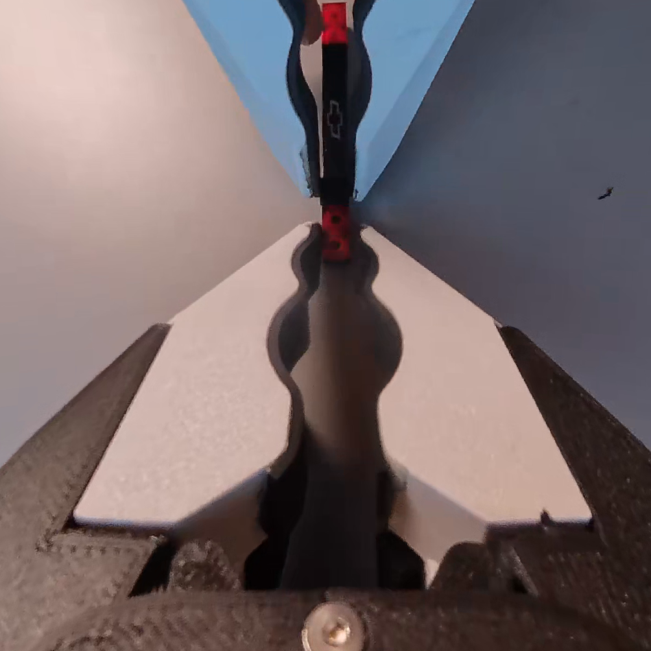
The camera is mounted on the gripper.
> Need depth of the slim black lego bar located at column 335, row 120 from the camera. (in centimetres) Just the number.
15
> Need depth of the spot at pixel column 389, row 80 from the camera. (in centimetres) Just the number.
11
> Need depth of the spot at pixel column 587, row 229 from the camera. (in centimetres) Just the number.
15
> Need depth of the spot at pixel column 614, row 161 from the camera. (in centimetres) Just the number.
16
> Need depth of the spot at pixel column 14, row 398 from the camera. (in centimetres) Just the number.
15
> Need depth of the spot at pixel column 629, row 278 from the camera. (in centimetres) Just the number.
15
